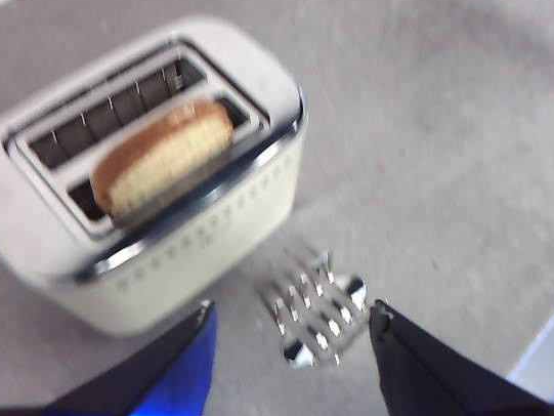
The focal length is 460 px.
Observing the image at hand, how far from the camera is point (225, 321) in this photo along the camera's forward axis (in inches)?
18.77

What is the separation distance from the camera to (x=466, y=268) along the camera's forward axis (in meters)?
0.510

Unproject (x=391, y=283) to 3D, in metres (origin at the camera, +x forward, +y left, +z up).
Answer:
(0.500, -0.125, -0.082)

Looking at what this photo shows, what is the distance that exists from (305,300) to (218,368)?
15.91 inches

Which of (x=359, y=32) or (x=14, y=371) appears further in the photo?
(x=359, y=32)

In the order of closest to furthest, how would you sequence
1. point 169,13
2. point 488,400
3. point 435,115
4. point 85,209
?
point 488,400, point 85,209, point 435,115, point 169,13

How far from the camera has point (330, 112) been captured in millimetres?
600

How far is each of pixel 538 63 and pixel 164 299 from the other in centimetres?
59.3

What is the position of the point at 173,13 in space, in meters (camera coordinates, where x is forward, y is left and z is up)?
(0.659, 0.142, 0.267)

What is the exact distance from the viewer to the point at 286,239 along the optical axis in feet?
1.704

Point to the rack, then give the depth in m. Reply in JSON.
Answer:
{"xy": [315, 305], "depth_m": 0.487}

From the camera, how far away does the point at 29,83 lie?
594 millimetres

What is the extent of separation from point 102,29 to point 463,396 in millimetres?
680

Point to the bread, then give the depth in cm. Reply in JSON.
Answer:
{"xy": [161, 157], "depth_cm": 31.3}

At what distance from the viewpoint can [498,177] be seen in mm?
563

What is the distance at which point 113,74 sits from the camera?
0.384 m

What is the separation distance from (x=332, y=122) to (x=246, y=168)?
0.885 ft

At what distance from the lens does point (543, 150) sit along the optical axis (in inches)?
22.93

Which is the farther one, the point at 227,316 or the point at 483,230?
the point at 483,230
